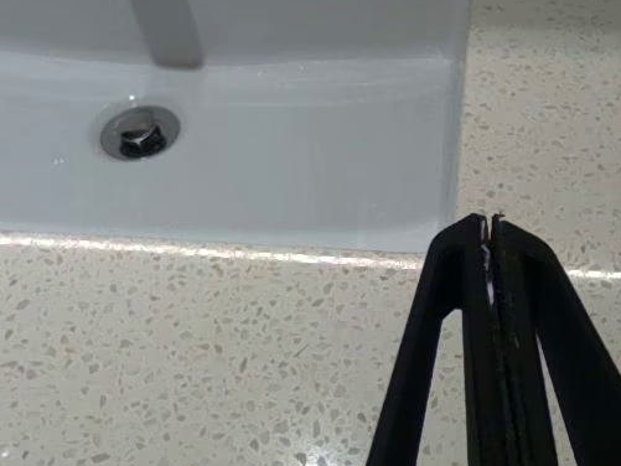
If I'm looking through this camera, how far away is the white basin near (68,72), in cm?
Roughly 64.6 cm.
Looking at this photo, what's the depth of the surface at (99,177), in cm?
Around 57.3 cm.
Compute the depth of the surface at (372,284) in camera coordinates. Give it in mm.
About 292 mm from the camera.
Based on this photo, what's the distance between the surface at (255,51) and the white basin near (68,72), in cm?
The distance is about 14.7 cm.
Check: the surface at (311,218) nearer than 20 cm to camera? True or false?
False.
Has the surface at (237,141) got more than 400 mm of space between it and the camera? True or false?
True.
